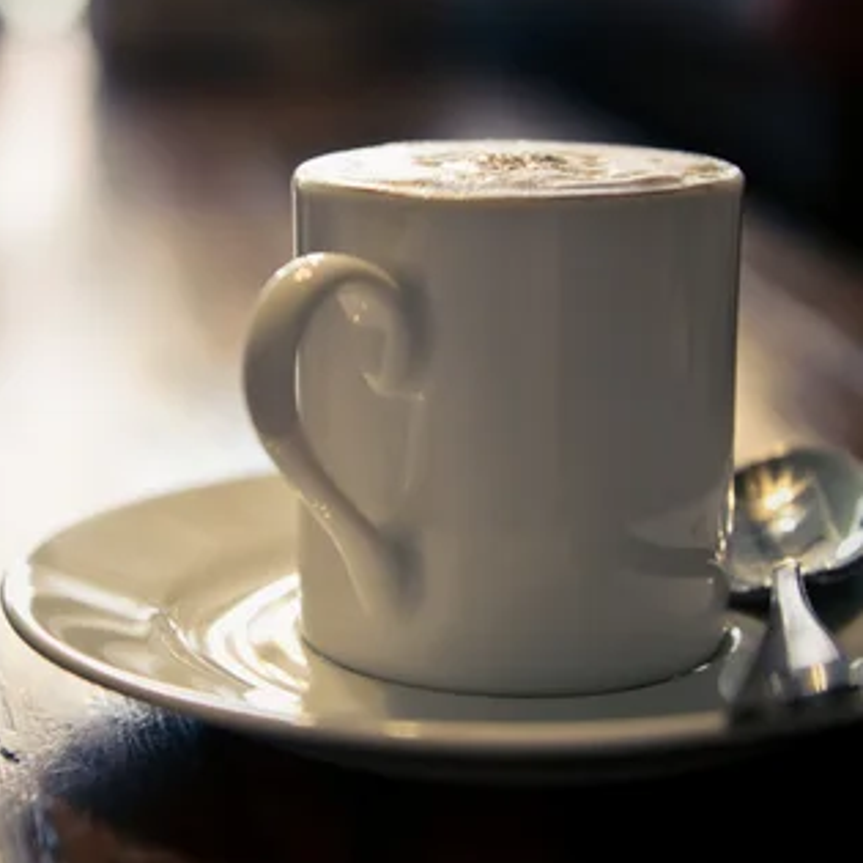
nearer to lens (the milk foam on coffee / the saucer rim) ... the saucer rim
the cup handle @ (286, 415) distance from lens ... 0.472 m
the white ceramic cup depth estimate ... 0.464 m
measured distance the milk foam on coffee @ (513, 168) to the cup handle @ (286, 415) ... 0.063 m
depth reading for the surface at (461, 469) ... 0.467 m
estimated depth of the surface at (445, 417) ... 0.466 m
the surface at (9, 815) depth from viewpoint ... 0.440 m
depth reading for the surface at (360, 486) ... 0.477 m
